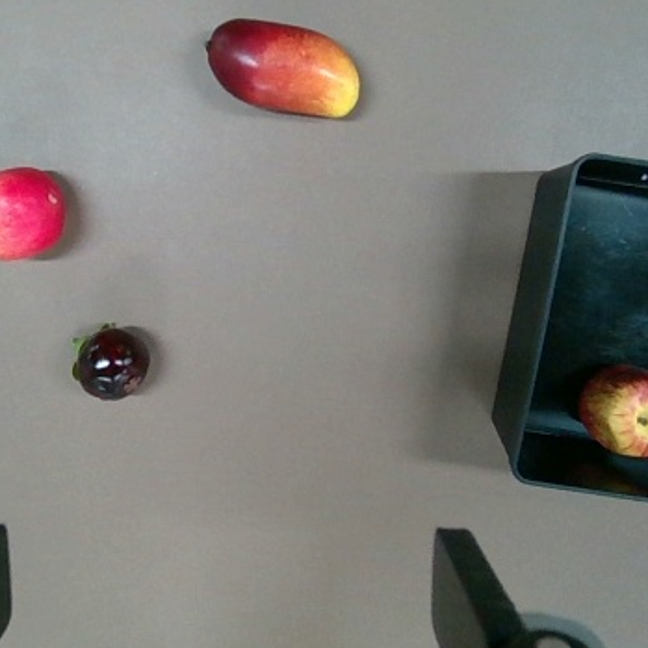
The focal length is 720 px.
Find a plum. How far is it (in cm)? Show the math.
Pixel: (114, 362)
Edges: (96, 395), (128, 332)
Apparent span = √((128 - 96)² + (395 - 332)²) = 71 px
Actual span ≈ 5.8 cm
Depth = focal length × actual span / apparent span = 720 × 5.8 / 71 = 58.8 cm
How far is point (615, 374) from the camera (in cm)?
57.8
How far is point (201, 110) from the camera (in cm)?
59.8
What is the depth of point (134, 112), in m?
0.602
